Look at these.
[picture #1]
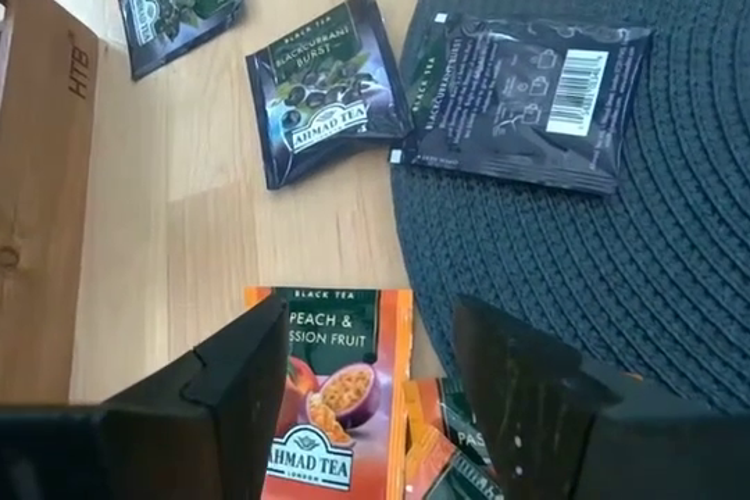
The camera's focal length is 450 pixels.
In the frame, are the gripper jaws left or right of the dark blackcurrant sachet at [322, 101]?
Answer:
right
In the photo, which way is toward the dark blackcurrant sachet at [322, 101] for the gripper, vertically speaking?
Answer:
up
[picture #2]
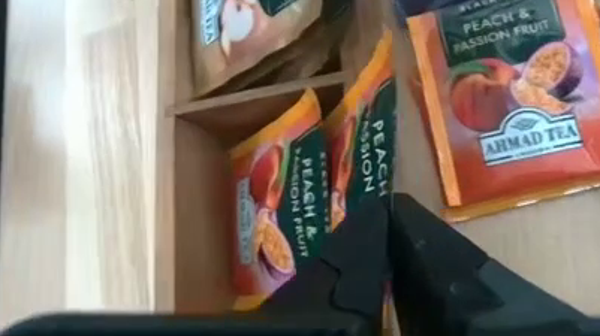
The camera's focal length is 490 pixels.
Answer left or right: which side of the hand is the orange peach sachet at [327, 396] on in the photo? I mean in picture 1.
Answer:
left
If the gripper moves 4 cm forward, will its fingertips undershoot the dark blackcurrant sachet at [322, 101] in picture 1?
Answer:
yes
